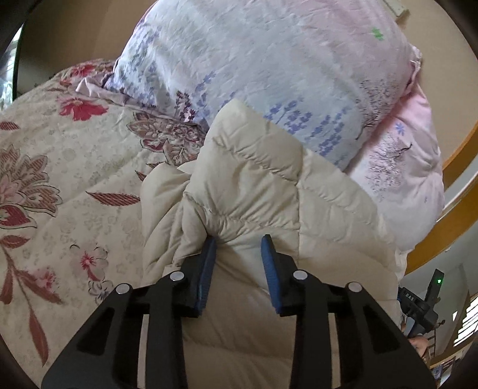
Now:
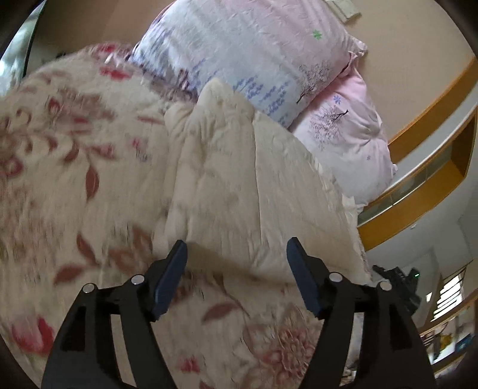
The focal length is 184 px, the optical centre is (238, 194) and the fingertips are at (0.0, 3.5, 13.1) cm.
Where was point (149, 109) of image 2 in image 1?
[119, 174]
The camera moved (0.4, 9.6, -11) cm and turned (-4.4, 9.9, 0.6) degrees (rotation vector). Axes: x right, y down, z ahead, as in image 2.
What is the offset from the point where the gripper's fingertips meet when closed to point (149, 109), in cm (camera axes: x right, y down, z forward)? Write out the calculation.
In image 1: (119, 174)
Lens distortion: noticeable, but triangulation still works here
Corrected for the turn = (119, 174) rotated by (4.4, -9.9, -0.6) degrees = (65, 157)
Disparity in x = 65 - 149 = -84 px
Pixels from centre = 65 - 238 = -173 px
Depth = (focal length * move right - pixels from centre * move ahead) / disparity = (184 * 0.4 - (-173) * (-11)) / (-84) = (73.6 - 1903) / (-84) = -1829.4 / (-84) = 21.8 cm
Right of the camera ≈ -12.5 cm
Down from the camera ≈ -11.9 cm
From the fingertips = (right, down, depth) - fingertips = (-12.5, -11.9, 21.8) - (0.0, 3.5, 13.1) = (-12.5, -15.4, 8.7) cm
Would the fingertips close on that exact spot? no
